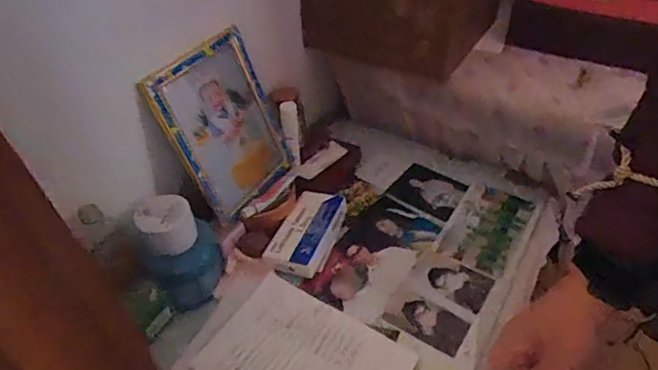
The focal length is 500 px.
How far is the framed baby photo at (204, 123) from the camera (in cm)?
58.4
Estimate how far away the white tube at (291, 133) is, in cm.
66.9
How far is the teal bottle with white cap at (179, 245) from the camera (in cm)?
55.1
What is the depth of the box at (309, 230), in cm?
62.4
